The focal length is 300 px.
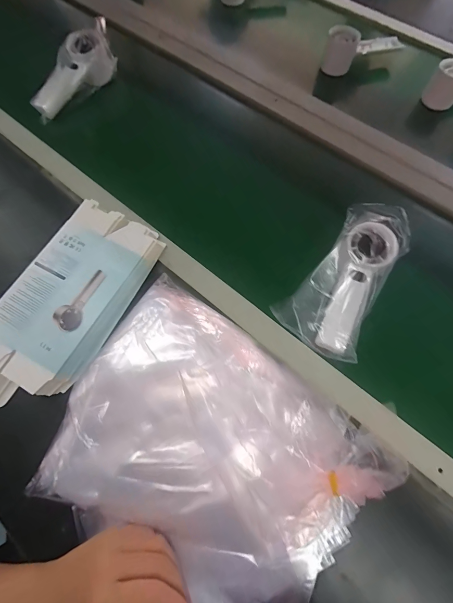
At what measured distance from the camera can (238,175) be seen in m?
0.651

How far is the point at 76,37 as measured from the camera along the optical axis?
48.5cm

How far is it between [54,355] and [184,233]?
17.94 inches

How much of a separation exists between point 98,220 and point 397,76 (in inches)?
26.36

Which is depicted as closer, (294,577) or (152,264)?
(294,577)

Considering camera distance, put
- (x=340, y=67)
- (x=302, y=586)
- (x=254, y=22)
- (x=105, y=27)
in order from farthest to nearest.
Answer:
(x=254, y=22), (x=340, y=67), (x=105, y=27), (x=302, y=586)

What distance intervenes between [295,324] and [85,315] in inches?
9.70

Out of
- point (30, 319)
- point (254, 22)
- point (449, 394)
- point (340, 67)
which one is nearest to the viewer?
point (30, 319)

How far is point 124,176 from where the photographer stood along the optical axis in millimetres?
530

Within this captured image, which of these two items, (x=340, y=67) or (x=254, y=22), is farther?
(x=254, y=22)

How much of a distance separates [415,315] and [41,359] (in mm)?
517

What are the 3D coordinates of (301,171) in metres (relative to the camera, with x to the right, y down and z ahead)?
(0.177, -0.308, 0.711)

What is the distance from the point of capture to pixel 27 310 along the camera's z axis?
0.344 meters

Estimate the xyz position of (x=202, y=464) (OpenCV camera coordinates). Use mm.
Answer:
(-23, 153, 284)

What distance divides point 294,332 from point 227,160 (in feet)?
1.332

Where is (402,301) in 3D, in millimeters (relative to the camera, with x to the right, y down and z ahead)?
(278, 0, 477)

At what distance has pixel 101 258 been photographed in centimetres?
36.5

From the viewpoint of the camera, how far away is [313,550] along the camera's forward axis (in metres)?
0.283

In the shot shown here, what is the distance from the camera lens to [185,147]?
20.17 inches

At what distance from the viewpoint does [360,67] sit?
0.584 meters

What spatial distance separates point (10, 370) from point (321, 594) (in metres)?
0.375

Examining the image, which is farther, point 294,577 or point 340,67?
point 340,67

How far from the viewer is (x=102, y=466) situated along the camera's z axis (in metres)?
0.291
